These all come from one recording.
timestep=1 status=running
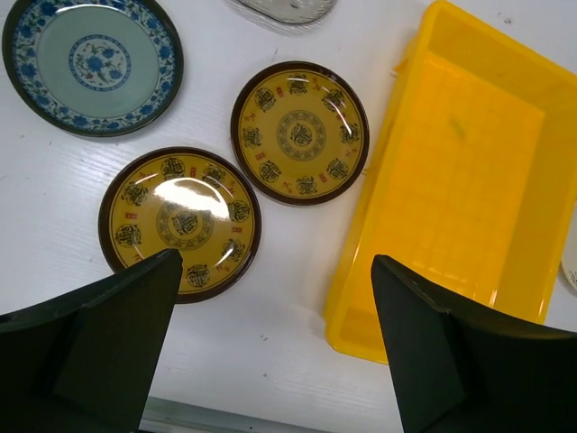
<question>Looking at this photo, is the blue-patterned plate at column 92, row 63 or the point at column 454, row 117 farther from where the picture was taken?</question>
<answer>The point at column 454, row 117.</answer>
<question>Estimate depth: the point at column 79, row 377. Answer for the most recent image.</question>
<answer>Approximately 3.2 inches.</answer>
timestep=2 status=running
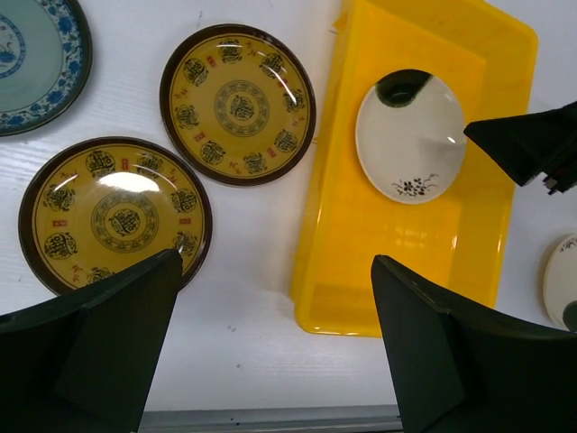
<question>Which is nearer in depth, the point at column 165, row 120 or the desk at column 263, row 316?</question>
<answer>The point at column 165, row 120.</answer>
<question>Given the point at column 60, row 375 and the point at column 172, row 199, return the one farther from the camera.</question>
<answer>The point at column 172, row 199.</answer>
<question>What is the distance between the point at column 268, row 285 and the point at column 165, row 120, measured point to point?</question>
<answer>Approximately 7.4 inches.</answer>
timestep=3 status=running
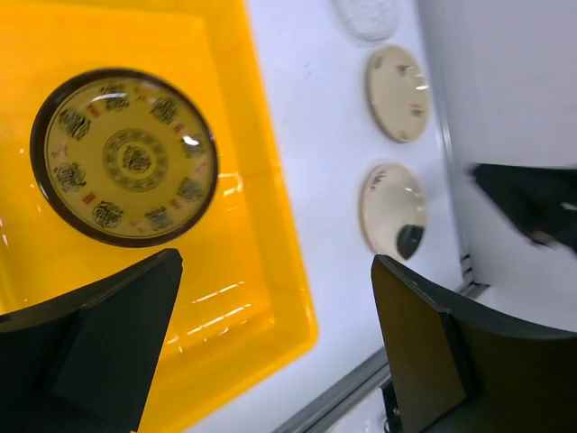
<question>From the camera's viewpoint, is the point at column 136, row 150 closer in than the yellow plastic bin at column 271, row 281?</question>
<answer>Yep.</answer>
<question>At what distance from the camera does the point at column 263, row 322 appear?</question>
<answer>Approximately 15.6 inches.</answer>
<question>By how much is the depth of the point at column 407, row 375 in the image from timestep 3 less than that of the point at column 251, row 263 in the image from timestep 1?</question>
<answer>10.5 inches.</answer>
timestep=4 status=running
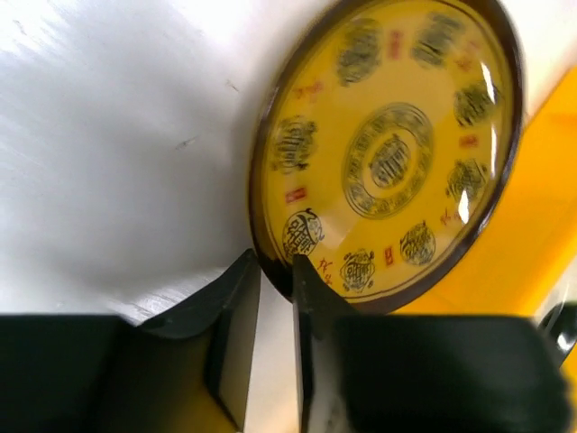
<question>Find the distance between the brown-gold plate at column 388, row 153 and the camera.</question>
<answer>Approximately 6.4 inches.</answer>
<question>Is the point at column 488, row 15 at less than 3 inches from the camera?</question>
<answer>Nope.</answer>
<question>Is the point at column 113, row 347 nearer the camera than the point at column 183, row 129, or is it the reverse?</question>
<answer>The point at column 113, row 347.</answer>
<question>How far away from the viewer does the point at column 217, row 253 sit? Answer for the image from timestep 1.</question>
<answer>Approximately 14.2 inches.</answer>
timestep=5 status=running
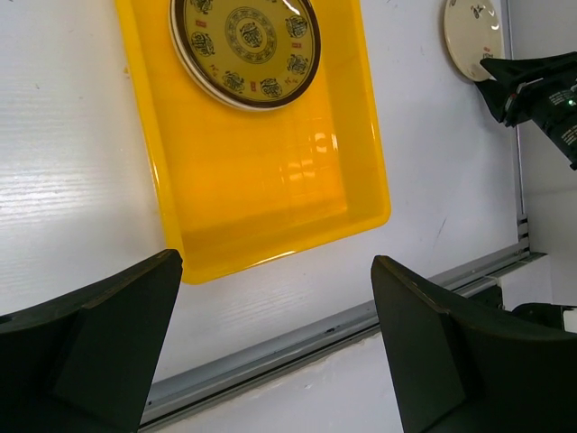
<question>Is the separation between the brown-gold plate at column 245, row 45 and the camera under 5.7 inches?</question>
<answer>Nope.</answer>
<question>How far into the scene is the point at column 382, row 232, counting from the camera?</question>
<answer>Approximately 18.9 inches.</answer>
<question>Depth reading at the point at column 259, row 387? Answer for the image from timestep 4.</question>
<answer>Approximately 7.0 inches.</answer>
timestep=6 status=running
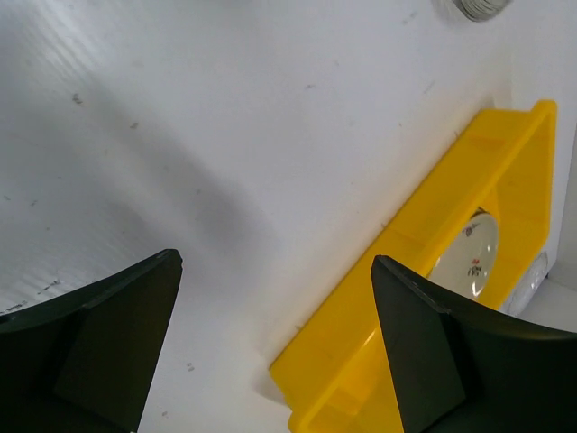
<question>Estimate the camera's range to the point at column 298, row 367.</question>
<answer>Approximately 11.5 inches.</answer>
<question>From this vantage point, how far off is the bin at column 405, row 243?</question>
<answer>Approximately 11.9 inches.</answer>
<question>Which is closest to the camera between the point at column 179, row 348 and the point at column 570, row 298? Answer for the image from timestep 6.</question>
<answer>The point at column 179, row 348.</answer>
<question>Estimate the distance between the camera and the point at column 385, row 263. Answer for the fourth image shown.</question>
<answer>Approximately 7.3 inches.</answer>
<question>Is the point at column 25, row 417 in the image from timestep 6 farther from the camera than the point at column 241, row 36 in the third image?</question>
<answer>Nope.</answer>
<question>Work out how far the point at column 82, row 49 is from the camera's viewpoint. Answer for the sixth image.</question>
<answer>Approximately 5.8 inches.</answer>
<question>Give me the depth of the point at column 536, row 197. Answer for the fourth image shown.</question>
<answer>Approximately 7.2 inches.</answer>
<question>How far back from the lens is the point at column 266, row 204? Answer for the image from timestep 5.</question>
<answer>Approximately 15.1 inches.</answer>
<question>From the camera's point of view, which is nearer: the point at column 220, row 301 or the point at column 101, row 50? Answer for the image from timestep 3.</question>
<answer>The point at column 101, row 50.</answer>
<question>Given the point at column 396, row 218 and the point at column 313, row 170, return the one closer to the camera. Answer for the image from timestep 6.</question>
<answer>The point at column 313, row 170.</answer>
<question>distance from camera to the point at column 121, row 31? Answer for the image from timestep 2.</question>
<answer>Approximately 12.1 inches.</answer>
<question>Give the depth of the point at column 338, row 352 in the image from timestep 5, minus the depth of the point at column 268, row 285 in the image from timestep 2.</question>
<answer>2.7 inches.</answer>
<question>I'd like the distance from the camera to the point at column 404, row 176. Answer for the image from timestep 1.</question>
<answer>Approximately 16.3 inches.</answer>
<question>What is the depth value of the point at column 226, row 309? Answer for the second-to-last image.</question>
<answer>Approximately 14.4 inches.</answer>
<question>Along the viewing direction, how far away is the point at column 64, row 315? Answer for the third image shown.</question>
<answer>Approximately 3.1 inches.</answer>
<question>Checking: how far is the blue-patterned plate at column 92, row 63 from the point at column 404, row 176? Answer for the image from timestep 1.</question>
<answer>Approximately 13.6 inches.</answer>
